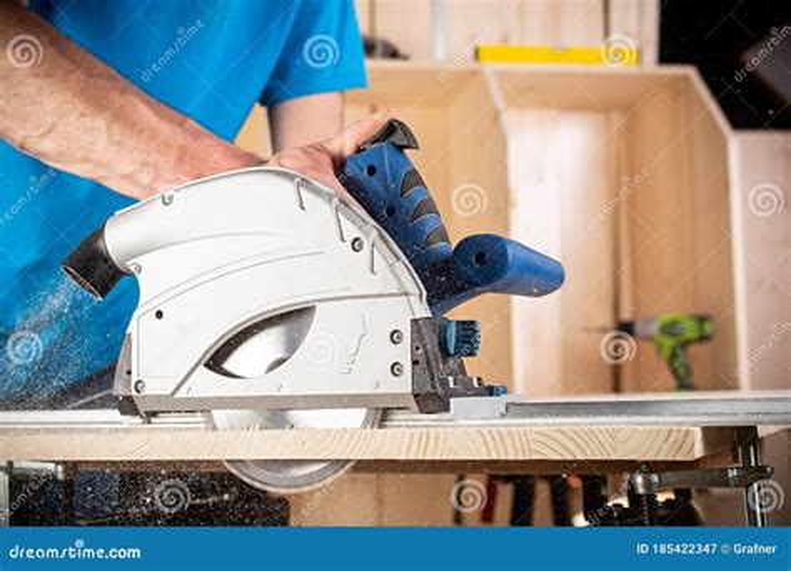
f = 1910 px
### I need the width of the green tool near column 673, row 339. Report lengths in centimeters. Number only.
7.2

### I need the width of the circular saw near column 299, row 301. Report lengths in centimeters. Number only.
24.9

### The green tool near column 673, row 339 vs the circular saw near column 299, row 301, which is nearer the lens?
circular saw

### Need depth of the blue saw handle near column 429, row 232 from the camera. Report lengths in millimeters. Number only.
1599

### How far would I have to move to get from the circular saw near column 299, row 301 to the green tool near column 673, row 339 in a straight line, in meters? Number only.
1.347

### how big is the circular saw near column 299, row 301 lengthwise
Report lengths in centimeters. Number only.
37.0

